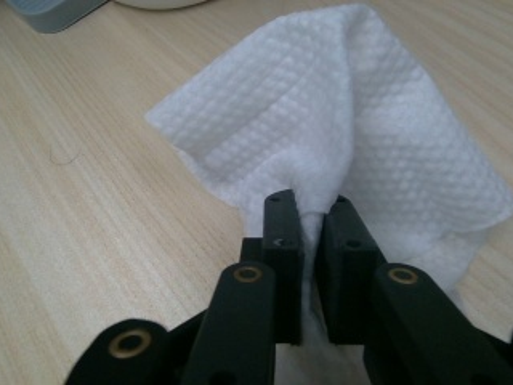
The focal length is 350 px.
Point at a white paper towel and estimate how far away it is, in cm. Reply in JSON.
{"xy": [315, 116], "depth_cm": 9.0}
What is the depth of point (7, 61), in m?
0.16
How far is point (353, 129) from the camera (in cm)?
8.5
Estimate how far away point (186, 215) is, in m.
0.12
